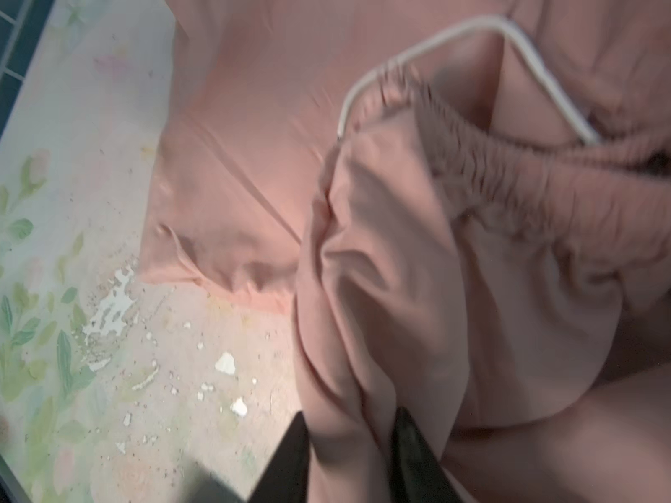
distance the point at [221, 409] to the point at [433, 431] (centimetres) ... 20.7
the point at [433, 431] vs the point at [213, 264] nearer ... point at [433, 431]
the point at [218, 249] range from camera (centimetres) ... 24.0
